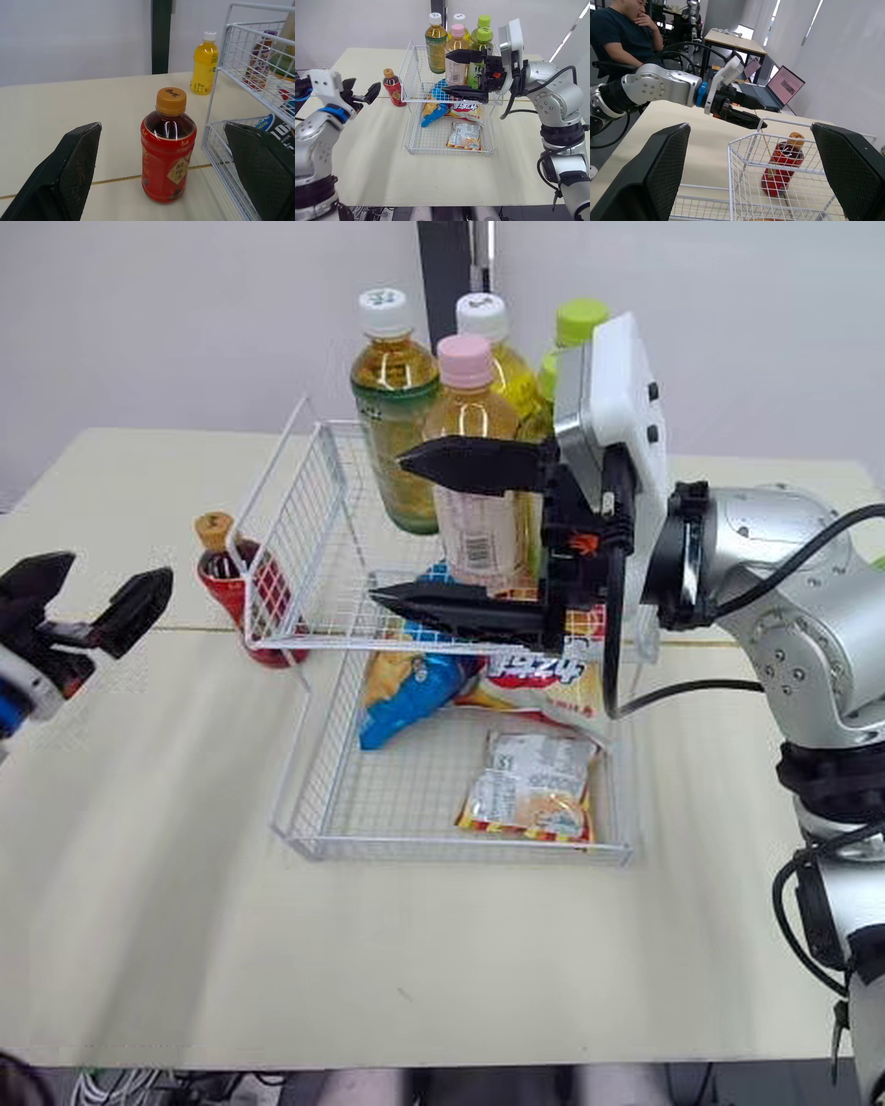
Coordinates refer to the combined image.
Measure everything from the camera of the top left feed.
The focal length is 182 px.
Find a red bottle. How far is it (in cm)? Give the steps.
Pixel: (168, 152)
Edge pixels: (141, 144), (193, 144)
Size in the image = 193 - 141 = 52 px
Actual size ~ 5.5 cm
Depth = focal length * actual size / size in the image = 182 * 5.5 / 52 = 19.2 cm
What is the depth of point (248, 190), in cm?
7.9
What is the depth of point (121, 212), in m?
0.23
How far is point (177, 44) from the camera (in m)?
0.71
